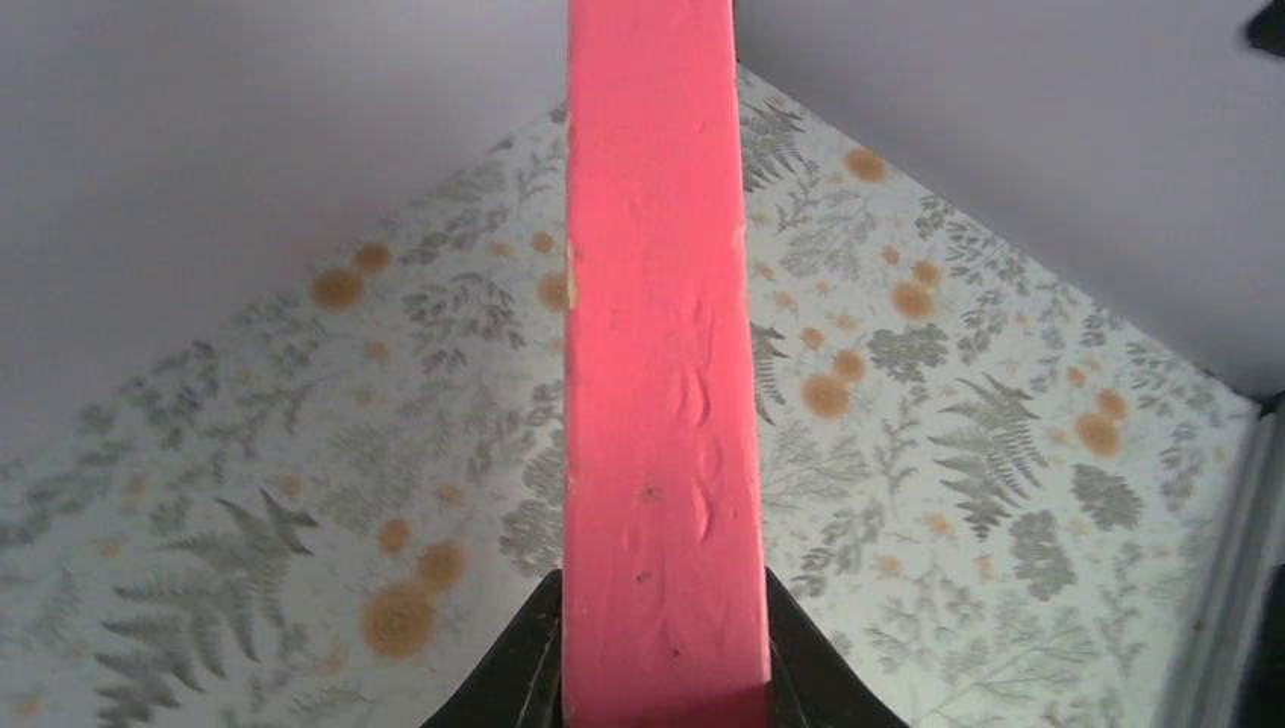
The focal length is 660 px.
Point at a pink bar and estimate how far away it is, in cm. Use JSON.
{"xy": [667, 607], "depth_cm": 6.3}
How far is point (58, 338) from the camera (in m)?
0.403
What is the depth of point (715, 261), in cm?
7.3
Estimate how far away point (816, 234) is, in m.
0.638
